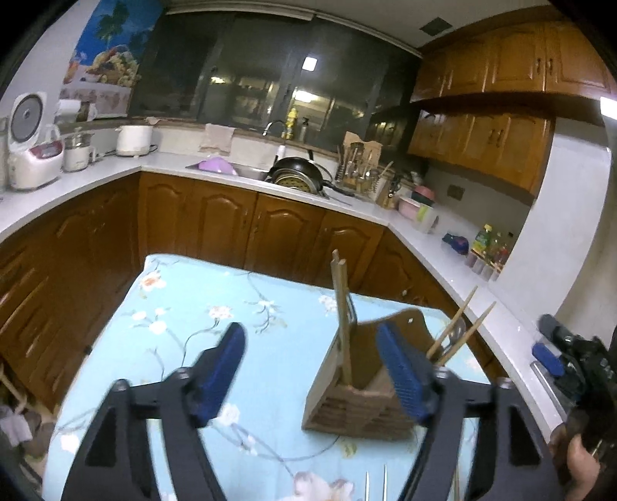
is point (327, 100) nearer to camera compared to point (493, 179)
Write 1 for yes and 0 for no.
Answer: 0
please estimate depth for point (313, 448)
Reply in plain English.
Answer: 219 mm.
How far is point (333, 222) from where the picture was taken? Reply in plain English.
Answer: 1228 mm.
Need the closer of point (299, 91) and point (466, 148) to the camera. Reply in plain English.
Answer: Point (466, 148) is the nearer one.
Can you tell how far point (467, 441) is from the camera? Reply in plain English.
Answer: I'd estimate 244 mm.
